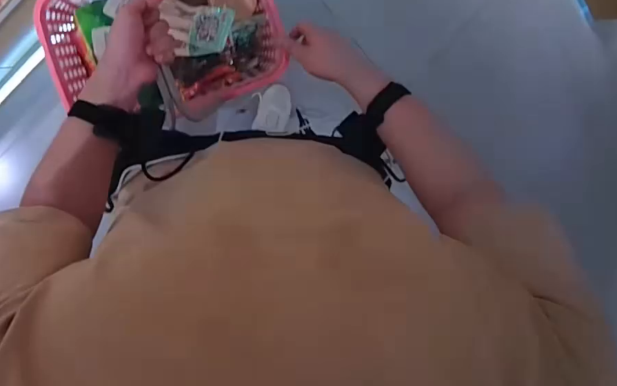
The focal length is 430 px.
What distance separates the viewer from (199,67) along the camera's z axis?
66.7cm

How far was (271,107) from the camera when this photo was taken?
4.637ft

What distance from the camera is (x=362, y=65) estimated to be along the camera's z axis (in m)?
0.532

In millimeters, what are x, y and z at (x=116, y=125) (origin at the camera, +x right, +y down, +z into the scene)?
(-225, -75, 458)

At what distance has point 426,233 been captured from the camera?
334mm

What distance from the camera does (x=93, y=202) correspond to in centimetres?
41.5

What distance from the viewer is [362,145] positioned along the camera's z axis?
55.1 cm

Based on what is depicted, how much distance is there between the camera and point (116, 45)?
432 millimetres

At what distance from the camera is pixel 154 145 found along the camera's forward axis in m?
0.531

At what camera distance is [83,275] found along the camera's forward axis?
25.9 cm
